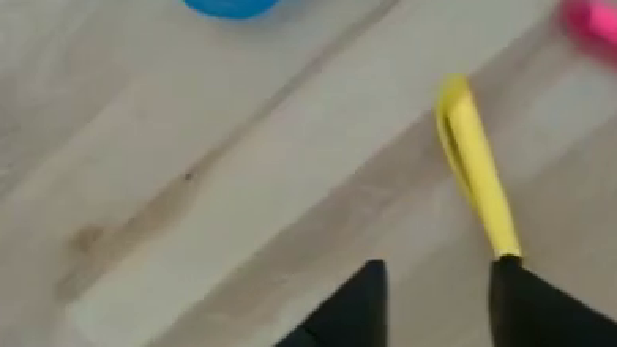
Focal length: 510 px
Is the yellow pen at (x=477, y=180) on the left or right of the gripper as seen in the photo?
right
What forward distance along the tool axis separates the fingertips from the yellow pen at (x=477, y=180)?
85 mm
